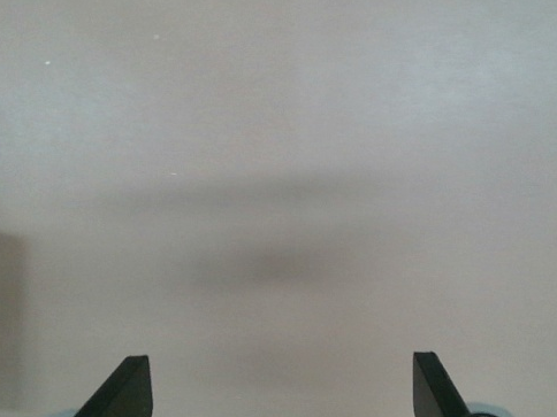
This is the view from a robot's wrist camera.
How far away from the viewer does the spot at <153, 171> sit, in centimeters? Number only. 53.5
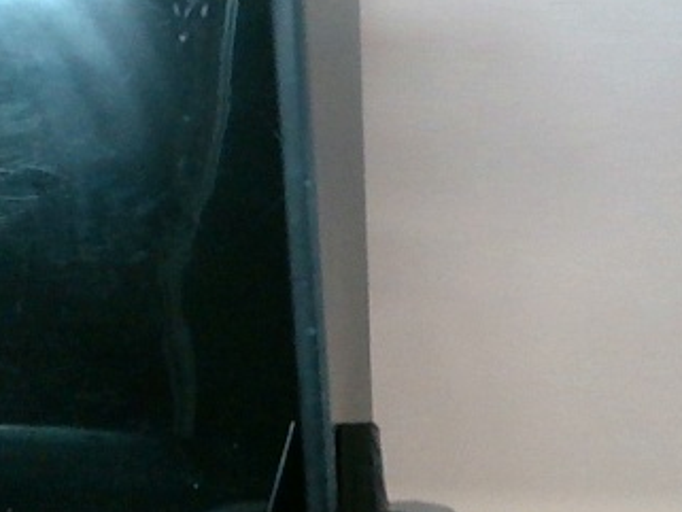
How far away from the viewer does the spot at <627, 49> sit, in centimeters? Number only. 31.0
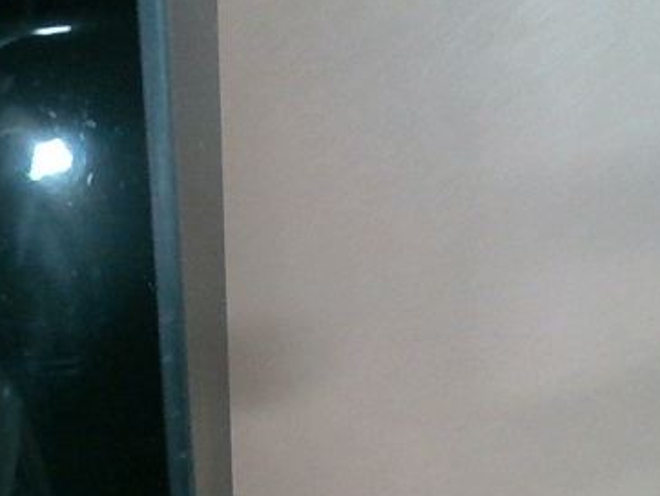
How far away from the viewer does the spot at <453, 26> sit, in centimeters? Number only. 24.4
